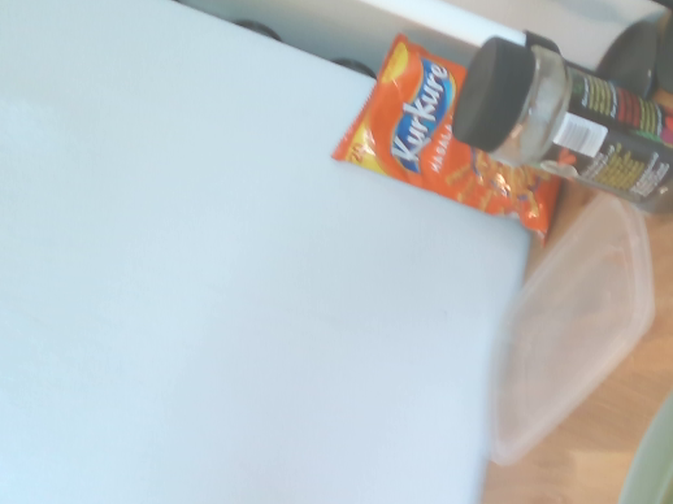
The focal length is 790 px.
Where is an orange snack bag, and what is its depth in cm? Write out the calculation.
Position in the image: (399, 137)
Opposite edges: (371, 97), (555, 198)
Span in pixels = sqrt((555 - 371)**2 + (198 - 97)**2) = 210 px
Real span ~ 17.9 cm
Distance from the camera = focal length * real span / span in pixels = 790 * 17.9 / 210 = 67.3 cm
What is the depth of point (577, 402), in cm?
52.5
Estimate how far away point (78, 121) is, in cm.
65.2
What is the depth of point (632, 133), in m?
0.428
